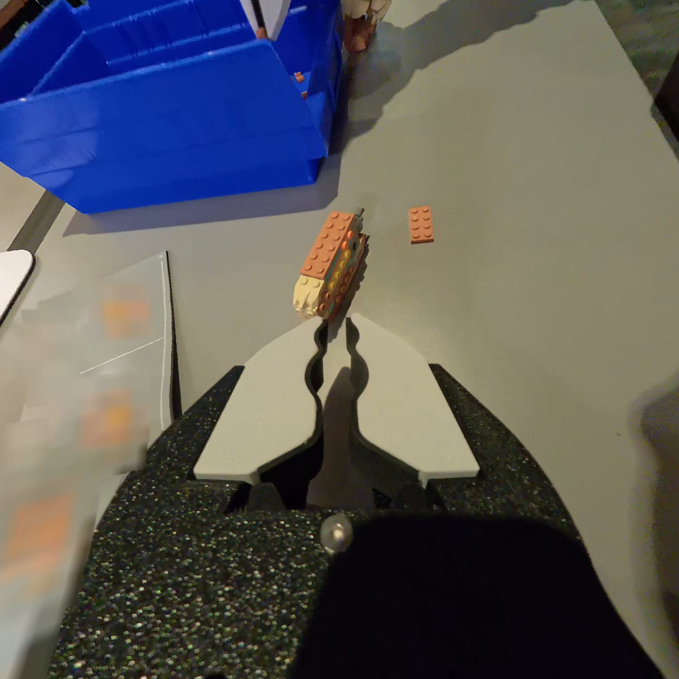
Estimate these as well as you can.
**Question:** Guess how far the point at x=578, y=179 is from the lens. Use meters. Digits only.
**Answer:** 0.201

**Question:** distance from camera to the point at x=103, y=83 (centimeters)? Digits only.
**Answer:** 18.2

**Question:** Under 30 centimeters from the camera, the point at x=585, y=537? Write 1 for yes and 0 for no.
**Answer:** 1

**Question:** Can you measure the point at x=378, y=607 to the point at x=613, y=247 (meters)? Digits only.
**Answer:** 0.233

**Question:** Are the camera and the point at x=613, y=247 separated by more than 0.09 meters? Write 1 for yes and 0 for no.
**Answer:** 1

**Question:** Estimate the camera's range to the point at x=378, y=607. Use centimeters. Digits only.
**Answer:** 4.2

